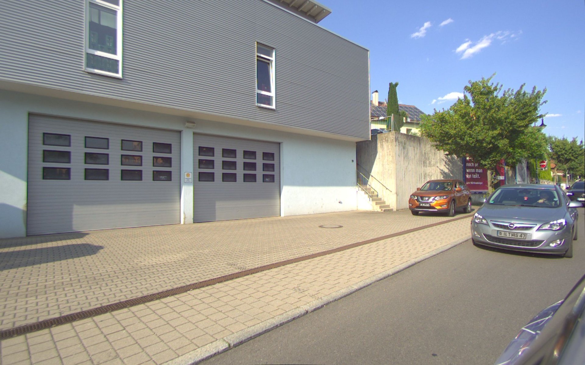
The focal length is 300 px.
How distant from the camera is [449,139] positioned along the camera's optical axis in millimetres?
16090

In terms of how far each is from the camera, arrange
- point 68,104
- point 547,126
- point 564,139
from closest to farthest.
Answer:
point 68,104, point 547,126, point 564,139

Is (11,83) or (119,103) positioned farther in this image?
(119,103)

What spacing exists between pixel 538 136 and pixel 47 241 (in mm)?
26297

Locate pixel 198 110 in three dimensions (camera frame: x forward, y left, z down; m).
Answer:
(10.82, 3.23, -2.35)

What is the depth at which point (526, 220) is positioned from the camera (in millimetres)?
6071

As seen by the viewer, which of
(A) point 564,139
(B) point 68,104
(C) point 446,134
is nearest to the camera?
(B) point 68,104

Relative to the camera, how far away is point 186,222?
37.8 feet

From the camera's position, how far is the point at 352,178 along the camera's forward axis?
701 inches

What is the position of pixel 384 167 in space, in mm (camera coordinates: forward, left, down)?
(17811, -5654, -644)

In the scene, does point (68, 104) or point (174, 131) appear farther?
point (174, 131)

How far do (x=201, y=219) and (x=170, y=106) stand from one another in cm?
441

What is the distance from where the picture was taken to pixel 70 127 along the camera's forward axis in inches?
376

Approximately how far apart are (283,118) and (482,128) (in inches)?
379

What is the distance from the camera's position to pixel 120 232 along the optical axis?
30.7 ft

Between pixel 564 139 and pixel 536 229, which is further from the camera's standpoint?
pixel 564 139

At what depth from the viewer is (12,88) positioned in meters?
8.36

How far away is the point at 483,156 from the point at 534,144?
805 centimetres

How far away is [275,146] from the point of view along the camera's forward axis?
14.7 metres

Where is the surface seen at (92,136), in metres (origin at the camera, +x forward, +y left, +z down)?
(9.90, 6.42, -1.33)

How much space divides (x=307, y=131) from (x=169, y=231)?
27.4 ft

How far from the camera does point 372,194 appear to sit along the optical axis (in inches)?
697

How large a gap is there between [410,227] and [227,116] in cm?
773
